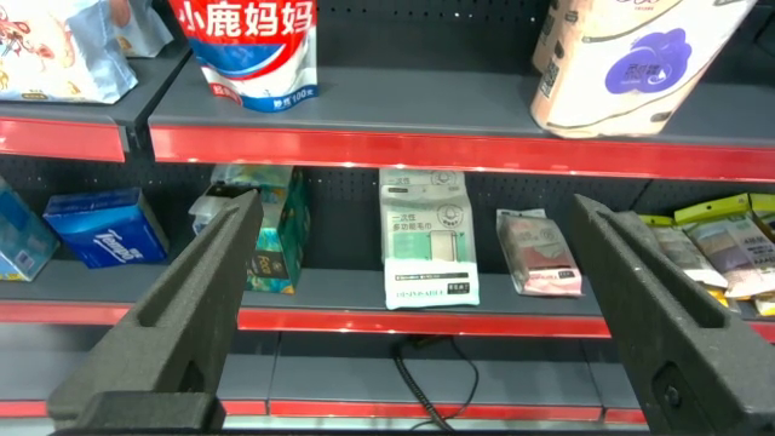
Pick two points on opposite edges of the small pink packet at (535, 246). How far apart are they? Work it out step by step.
True span ≈ 18.5 cm
Opposite edges: (524, 211), (552, 295)
Span in pixels = √((552 - 524)² + (295 - 211)²) = 89 px
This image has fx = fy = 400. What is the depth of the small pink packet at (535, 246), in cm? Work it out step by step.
Distance = focal length · true span / span in pixels = 400 · 18.5 / 89 = 83.1 cm
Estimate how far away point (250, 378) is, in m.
0.942
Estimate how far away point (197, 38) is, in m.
0.397
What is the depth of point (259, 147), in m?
0.428
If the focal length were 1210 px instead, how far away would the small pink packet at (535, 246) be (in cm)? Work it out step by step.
Distance = focal length · true span / span in pixels = 1210 · 18.5 / 89 = 251.5 cm
